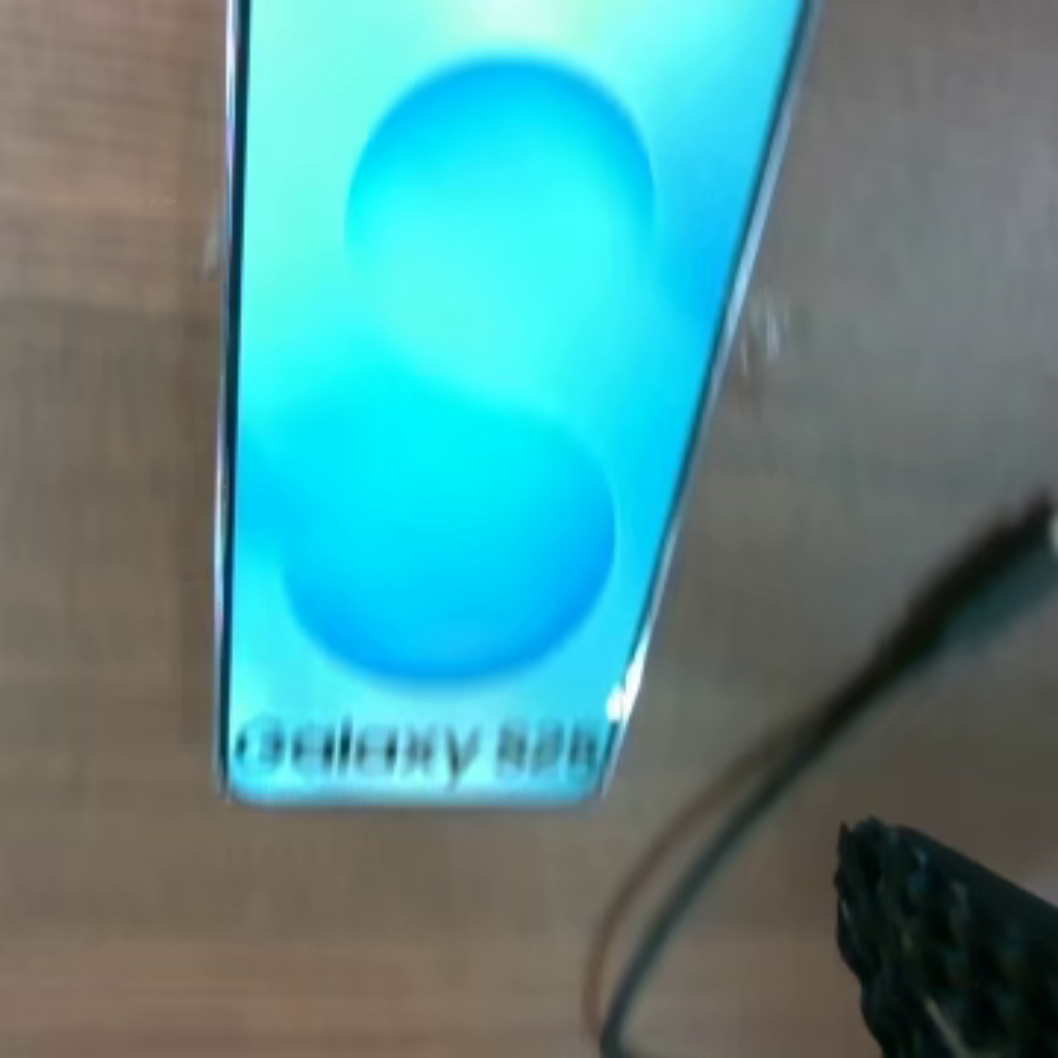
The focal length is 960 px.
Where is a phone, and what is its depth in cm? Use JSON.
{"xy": [509, 151], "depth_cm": 12.0}
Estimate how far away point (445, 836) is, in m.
0.186
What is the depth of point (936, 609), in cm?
17.8
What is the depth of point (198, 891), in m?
0.184
